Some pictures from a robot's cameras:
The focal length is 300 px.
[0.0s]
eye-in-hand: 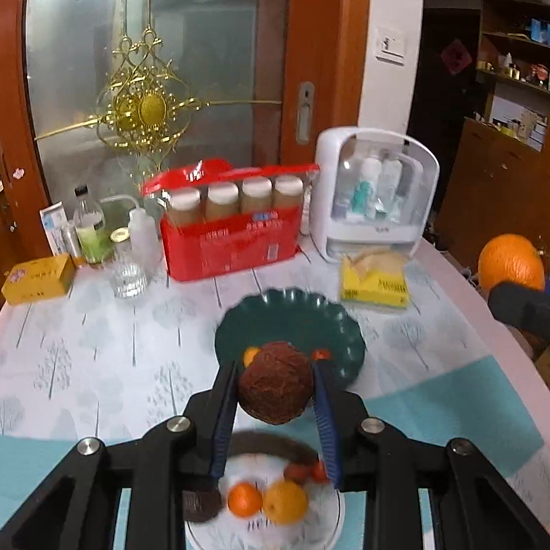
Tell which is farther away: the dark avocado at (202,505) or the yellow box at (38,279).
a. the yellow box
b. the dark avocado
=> a
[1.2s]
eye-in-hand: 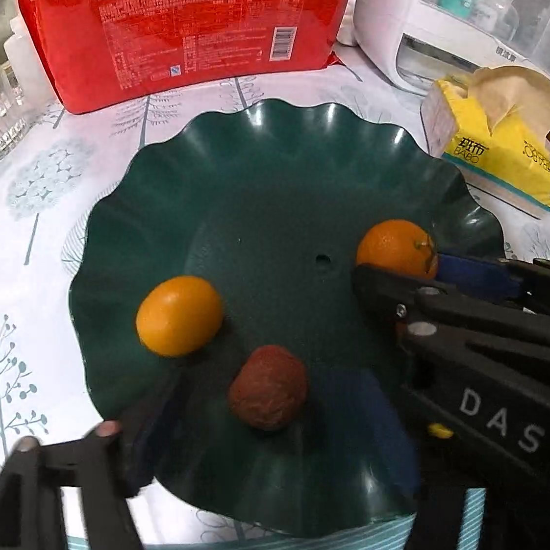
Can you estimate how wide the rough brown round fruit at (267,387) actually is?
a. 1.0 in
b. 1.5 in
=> a
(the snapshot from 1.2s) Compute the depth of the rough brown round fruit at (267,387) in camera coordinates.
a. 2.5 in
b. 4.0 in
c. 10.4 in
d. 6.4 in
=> b
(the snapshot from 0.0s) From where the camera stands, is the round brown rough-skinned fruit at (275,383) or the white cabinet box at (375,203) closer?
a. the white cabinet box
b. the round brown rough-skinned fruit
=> b
